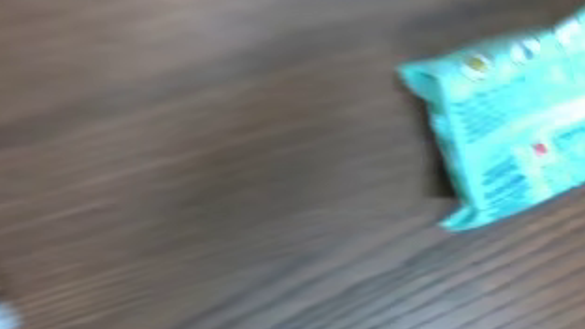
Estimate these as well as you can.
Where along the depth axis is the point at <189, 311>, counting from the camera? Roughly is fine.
28cm.
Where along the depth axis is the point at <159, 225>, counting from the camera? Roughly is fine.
27cm.
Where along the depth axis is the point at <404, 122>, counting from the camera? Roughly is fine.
26cm.
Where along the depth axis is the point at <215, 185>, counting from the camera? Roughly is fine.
26cm.
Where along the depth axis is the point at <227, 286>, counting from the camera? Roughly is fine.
27cm.
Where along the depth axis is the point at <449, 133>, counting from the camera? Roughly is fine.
23cm.
